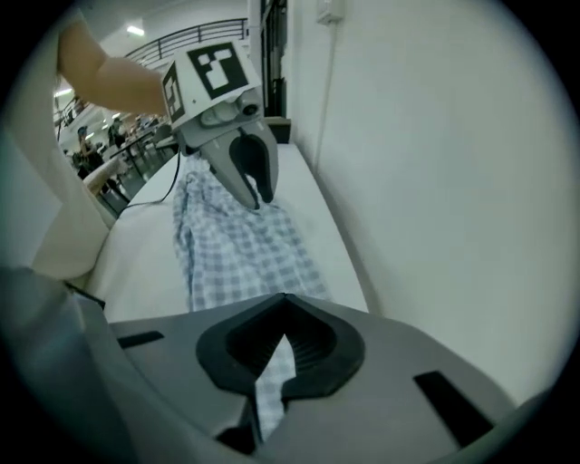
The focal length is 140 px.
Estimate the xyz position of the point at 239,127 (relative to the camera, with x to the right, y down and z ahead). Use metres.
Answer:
(-0.058, -0.122, 0.139)

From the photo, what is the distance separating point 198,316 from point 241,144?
0.201 metres

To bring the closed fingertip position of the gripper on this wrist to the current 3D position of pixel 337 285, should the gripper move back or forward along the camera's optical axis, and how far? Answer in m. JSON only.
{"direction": "forward", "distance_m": 0.083}

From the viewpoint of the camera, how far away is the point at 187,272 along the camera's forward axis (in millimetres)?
170

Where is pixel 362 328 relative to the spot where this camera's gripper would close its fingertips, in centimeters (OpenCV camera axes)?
(4.2, -0.6, -5.6)

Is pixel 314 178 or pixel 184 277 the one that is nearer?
pixel 184 277

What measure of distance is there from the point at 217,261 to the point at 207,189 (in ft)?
0.658

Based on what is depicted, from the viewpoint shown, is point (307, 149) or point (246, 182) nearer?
point (246, 182)

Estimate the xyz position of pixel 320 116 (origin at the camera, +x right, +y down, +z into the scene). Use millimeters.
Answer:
(107, -363, 366)

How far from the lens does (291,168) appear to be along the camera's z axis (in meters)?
0.407

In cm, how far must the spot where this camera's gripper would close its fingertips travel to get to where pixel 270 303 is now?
1.2

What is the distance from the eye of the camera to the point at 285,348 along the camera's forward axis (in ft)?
0.436

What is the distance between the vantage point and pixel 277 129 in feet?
1.666

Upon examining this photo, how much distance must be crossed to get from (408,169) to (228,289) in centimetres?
32.9

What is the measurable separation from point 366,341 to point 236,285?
0.170m

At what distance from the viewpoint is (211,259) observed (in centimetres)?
19.0

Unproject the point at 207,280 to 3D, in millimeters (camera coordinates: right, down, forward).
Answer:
(-111, 73, 169)

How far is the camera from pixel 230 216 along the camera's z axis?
0.257 metres

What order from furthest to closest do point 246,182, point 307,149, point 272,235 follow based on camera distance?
point 307,149 > point 272,235 > point 246,182

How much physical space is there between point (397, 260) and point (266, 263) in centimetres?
25.0

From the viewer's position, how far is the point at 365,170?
266mm

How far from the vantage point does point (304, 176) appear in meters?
0.378

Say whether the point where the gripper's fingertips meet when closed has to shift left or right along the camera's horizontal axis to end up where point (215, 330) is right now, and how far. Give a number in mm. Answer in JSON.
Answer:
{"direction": "left", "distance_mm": 26}

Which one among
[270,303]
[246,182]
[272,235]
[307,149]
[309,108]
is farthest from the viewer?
[307,149]

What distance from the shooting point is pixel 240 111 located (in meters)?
0.116

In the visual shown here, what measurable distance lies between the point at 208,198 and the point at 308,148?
0.438 metres

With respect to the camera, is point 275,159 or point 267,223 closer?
point 275,159
